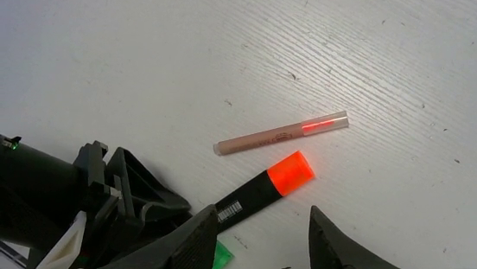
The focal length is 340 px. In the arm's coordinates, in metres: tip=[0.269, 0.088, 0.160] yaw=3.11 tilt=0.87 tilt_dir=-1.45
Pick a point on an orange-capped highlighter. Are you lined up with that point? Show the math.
Orange-capped highlighter: pixel (283, 178)
Spot straight below the gripper: (298, 189)
Gap right in the image: about -0.012 m
Gap up in the image: about 0.010 m
Image right, in the arm's axes = (cos(yaw), sin(yaw)) = (cos(3.11), sin(3.11)) = (-1.000, 0.032)
Image up, in the arm's axes = (-sin(yaw), cos(yaw)) = (-0.032, -1.000)
Move = gap right * image right + gap up * image up = -0.012 * (-1.000, 0.032) + 0.010 * (-0.032, -1.000) = (0.012, -0.010) m
Target = tip + move = (0.269, 0.088) + (0.012, -0.010) = (0.281, 0.078) m
Length of the move = sqrt(0.012^2 + (-0.010)^2) = 0.016 m
Lined up (within 0.02 m)? 0.016 < 0.02, so yes
